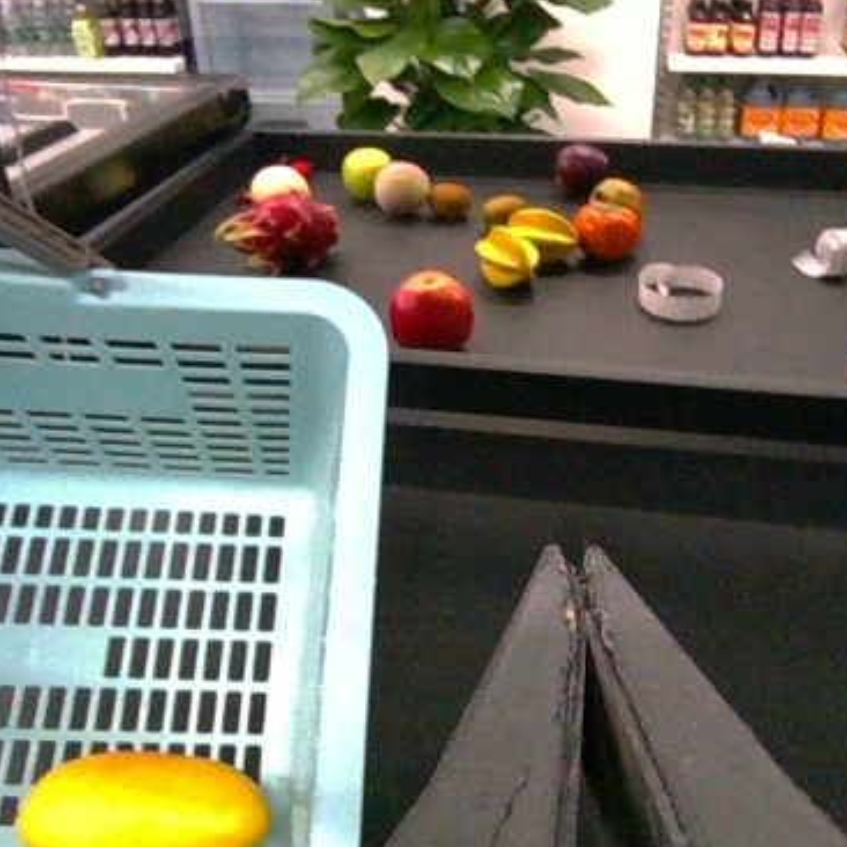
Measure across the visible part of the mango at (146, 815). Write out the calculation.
Actual size ~ 12.2 cm
Opposite edges: (17, 815), (271, 815)
Size in the image = 271 - 17 = 254 px
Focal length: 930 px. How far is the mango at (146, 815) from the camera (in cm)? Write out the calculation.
Distance from the camera = focal length * actual size / size in the image = 930 * 12.2 / 254 = 44.7 cm
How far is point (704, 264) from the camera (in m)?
1.21
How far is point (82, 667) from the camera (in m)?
0.52
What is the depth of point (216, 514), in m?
0.56
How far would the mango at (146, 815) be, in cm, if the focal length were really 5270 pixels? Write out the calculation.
Distance from the camera = focal length * actual size / size in the image = 5270 * 12.2 / 254 = 253.1 cm
